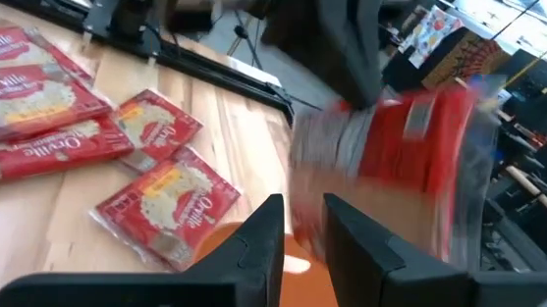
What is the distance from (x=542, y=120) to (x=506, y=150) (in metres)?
0.328

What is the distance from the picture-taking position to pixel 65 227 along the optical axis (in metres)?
0.295

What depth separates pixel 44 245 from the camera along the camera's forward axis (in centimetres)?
27.4

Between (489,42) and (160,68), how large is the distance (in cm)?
495.3

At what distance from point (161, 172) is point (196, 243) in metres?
0.099

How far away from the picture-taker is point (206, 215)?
37.8cm

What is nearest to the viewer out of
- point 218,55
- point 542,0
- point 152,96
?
point 152,96

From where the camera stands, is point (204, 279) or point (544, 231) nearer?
point (204, 279)

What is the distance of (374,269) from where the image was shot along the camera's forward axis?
0.214 ft

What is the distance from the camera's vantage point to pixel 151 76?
0.563 m

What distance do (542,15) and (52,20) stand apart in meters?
5.102

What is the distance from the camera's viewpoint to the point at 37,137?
322mm

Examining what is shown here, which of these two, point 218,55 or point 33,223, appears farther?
point 218,55

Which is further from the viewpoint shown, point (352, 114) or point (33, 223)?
point (33, 223)

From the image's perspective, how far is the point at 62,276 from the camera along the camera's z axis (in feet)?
0.115

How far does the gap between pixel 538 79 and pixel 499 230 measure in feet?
3.924

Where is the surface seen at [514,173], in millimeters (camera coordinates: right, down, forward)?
(1662, 136, 2157)

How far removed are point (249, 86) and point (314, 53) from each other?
1.805 ft

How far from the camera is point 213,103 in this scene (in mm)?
609

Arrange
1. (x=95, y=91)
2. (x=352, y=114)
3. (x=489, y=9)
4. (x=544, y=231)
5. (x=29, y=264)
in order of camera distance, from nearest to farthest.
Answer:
(x=352, y=114) → (x=29, y=264) → (x=95, y=91) → (x=544, y=231) → (x=489, y=9)

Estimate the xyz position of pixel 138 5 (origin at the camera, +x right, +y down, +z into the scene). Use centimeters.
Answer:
(-23.0, -25.4, 54.1)

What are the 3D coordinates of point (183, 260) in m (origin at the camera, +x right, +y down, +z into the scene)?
(-0.092, 0.109, 0.323)

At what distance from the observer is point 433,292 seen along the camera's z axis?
0.046 metres
